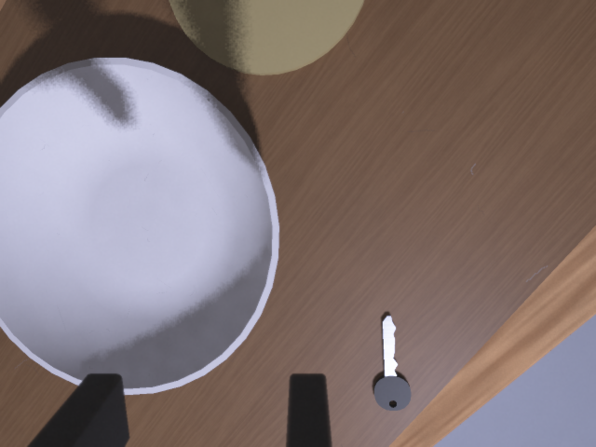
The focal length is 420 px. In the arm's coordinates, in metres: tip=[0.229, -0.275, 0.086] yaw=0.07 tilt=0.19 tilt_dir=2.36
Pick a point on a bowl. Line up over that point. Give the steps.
Bowl: at (130, 224)
Spot straight below the gripper: (285, 286)
Offset right in the image: about -0.084 m
Offset up in the image: about 0.032 m
Image right, in the arm's axes = (cos(yaw), sin(yaw)) = (cos(0.07), sin(0.07)) = (0.998, 0.070)
Image up, in the arm's axes = (-sin(yaw), cos(yaw)) = (-0.070, 0.998)
Move = offset right * image right + offset up * image up = -0.084 * (0.998, 0.070) + 0.032 * (-0.070, 0.998) = (-0.086, 0.026) m
New position = tip + move = (0.229, -0.275) + (-0.086, 0.026) = (0.143, -0.249) m
Distance to move = sqrt((-0.086)^2 + 0.026^2) = 0.090 m
Lined up already (within 0.02 m)? 0.090 >= 0.02, so no
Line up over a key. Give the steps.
Key: at (390, 380)
Spot straight below the gripper: (285, 286)
Offset right in the image: about 0.055 m
Offset up in the image: about -0.047 m
Image right, in the arm's axes = (cos(yaw), sin(yaw)) = (cos(0.07), sin(0.07)) = (0.998, 0.070)
Image up, in the arm's axes = (-sin(yaw), cos(yaw)) = (-0.070, 0.998)
Move = offset right * image right + offset up * image up = 0.055 * (0.998, 0.070) + (-0.047) * (-0.070, 0.998) = (0.058, -0.043) m
New position = tip + move = (0.229, -0.275) + (0.058, -0.043) = (0.287, -0.318) m
Distance to move = sqrt(0.058^2 + (-0.043)^2) = 0.072 m
Lined up already (within 0.02 m)? 0.072 >= 0.02, so no
